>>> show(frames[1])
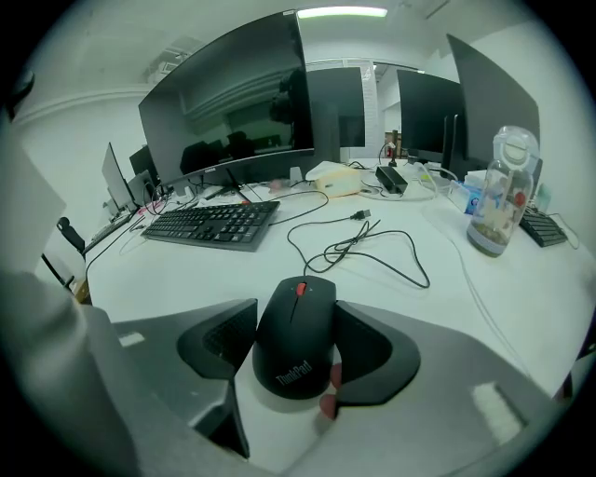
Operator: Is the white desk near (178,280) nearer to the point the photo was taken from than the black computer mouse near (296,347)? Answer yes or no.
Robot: No
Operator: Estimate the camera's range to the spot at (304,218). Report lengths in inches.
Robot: The spot at (304,218) is at a depth of 10.3 in.
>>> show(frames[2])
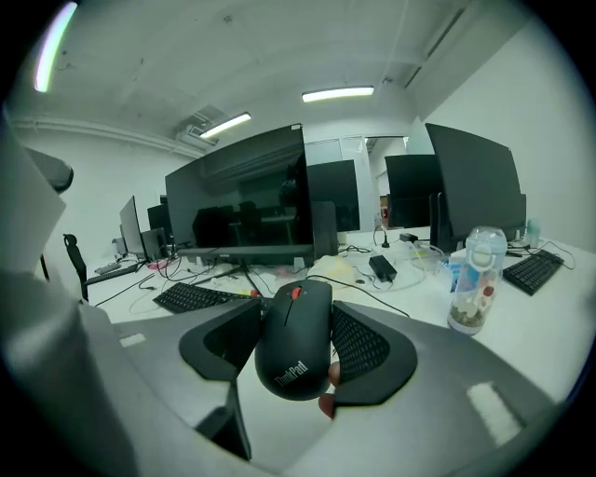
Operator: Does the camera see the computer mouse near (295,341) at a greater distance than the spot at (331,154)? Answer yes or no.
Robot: No
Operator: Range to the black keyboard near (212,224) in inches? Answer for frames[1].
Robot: The black keyboard near (212,224) has a depth from the camera of 9.7 in.
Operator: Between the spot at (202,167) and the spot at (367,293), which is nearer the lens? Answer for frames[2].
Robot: Out of the spot at (367,293) and the spot at (202,167), closest to the camera is the spot at (367,293).
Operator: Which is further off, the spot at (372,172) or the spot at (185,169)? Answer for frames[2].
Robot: Of the pair the spot at (372,172) and the spot at (185,169), the one farther out is the spot at (372,172).
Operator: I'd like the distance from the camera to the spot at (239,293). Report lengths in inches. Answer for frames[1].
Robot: The z-distance from the camera to the spot at (239,293) is 5.8 in.
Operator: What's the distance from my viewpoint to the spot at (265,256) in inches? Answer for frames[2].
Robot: The distance from the camera to the spot at (265,256) is 16.8 in.
